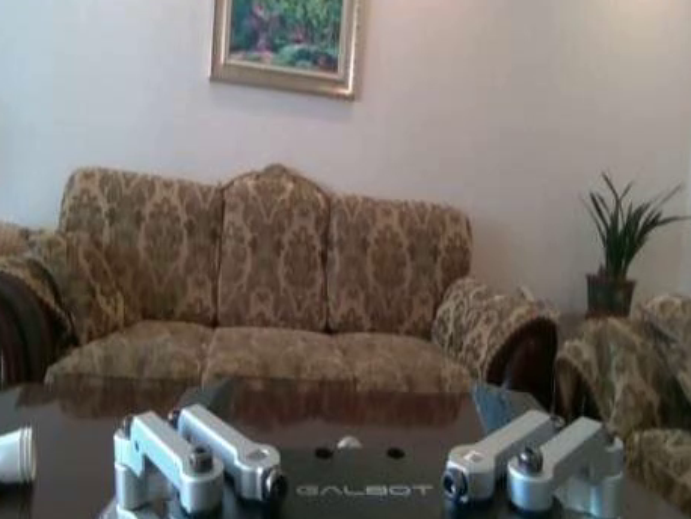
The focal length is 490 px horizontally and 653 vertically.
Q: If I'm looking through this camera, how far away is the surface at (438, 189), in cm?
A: 293.3
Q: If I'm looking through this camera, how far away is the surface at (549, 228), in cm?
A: 309.2
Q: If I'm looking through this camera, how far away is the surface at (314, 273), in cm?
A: 250.3
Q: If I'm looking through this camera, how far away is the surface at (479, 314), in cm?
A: 221.3
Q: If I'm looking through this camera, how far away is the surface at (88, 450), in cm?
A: 105.5
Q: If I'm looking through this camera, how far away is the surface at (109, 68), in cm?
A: 253.7
